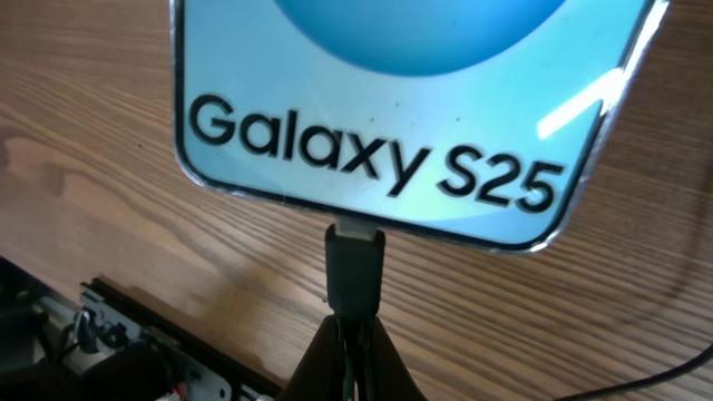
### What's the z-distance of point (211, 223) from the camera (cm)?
35

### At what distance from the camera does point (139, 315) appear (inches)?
16

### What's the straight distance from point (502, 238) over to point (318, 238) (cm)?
24

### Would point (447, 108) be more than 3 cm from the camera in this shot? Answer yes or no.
Yes.

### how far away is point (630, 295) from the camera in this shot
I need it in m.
0.21

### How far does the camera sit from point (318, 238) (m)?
0.30

